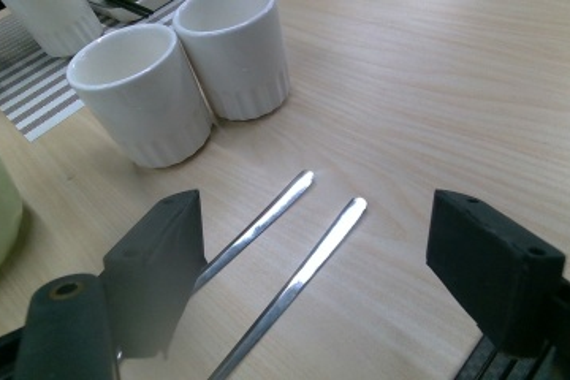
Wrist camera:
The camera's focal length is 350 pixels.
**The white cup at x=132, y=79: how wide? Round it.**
6 centimetres

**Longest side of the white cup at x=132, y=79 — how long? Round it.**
9 centimetres

